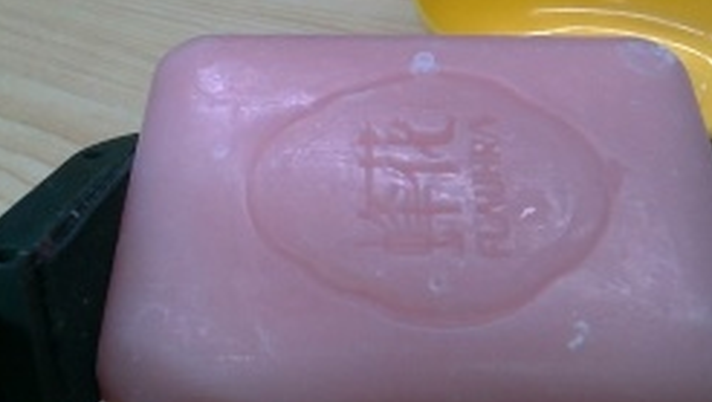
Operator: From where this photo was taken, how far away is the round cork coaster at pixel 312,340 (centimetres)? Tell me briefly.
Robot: I don't see the round cork coaster anywhere in the frame.
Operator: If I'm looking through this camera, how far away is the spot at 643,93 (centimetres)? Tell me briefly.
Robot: It's roughly 7.7 cm from the lens.
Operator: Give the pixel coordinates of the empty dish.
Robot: 690,15
